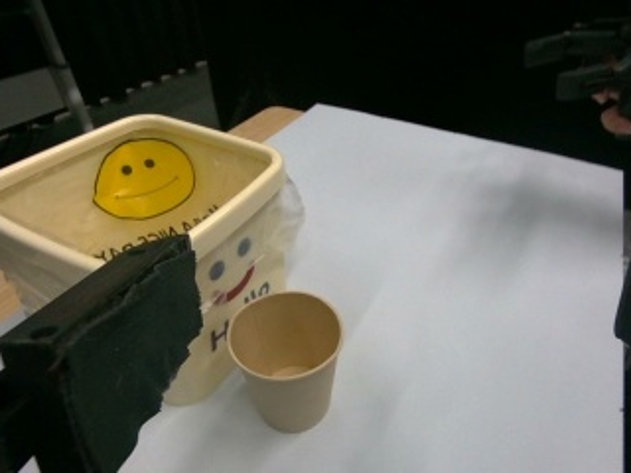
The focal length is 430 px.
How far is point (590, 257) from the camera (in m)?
0.47
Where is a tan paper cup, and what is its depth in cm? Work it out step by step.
Position in the image: (286, 330)
Edges: (266, 296), (322, 416)
Apparent span = √((322 - 266)² + (416 - 296)²) = 132 px
Actual span ≈ 9.3 cm
Distance from the camera = focal length × actual span / apparent span = 430 × 9.3 / 132 = 30.3 cm
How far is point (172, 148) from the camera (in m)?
0.37
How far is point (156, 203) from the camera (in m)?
0.39
